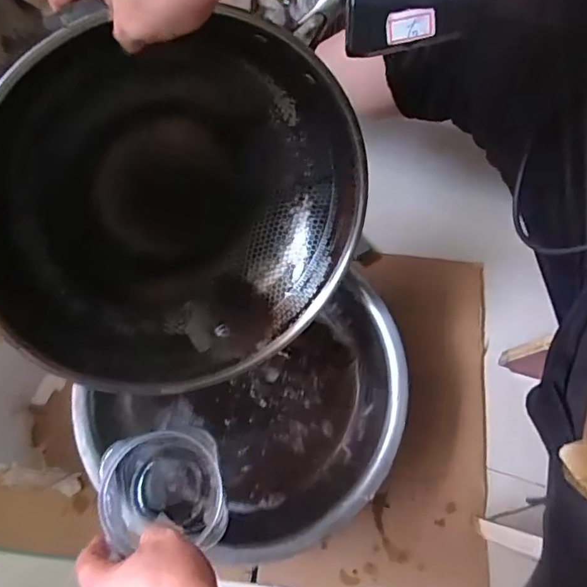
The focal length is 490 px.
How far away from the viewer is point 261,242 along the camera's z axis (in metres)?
0.526

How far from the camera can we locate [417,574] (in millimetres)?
605

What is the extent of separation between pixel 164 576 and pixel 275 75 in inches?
15.06

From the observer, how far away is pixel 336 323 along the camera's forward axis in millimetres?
648

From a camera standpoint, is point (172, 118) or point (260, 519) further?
point (260, 519)

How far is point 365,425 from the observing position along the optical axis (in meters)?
0.617

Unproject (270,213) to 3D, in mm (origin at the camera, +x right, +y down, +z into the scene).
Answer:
(-24, -85, 513)

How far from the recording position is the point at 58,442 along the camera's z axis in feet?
2.066

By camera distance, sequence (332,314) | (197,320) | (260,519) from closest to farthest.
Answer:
(197,320), (260,519), (332,314)

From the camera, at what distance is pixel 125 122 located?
16.87 inches

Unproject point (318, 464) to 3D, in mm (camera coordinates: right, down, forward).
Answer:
(31, 209, 609)

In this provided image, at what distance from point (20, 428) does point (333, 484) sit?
392 mm

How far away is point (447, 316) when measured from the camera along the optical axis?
68.6cm

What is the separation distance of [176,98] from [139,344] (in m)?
0.240

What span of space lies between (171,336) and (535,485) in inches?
19.60

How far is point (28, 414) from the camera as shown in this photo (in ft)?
2.032

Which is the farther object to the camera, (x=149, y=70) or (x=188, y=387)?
(x=188, y=387)

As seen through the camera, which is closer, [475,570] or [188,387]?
[188,387]

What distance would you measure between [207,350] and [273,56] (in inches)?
11.42

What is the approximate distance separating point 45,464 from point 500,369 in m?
0.609

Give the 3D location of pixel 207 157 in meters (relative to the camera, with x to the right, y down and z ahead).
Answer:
(-0.084, -0.133, 0.470)

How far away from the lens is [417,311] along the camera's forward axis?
68.4 centimetres

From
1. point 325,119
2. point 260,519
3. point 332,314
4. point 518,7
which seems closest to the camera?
point 518,7
